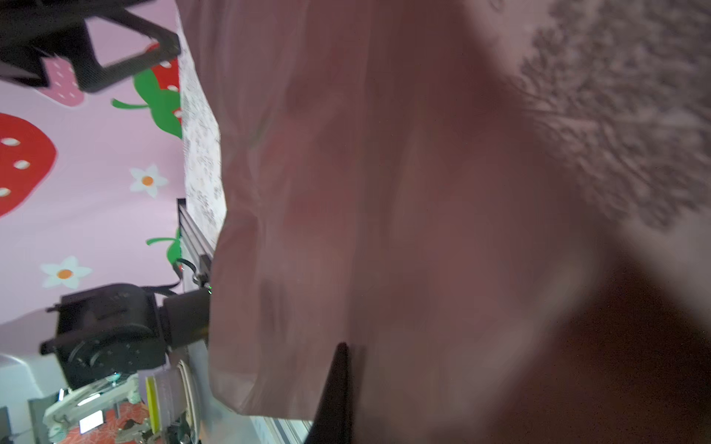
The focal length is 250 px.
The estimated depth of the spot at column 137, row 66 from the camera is 19 cm.
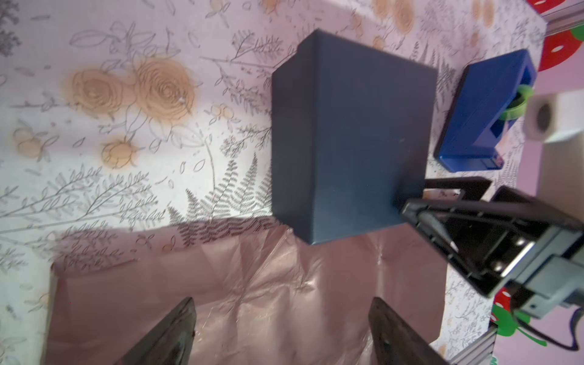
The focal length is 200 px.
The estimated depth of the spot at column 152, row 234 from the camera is 17 cm.
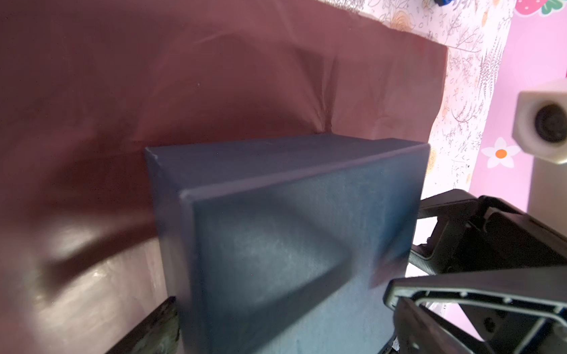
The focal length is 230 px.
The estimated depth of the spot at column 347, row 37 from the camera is 17 cm.
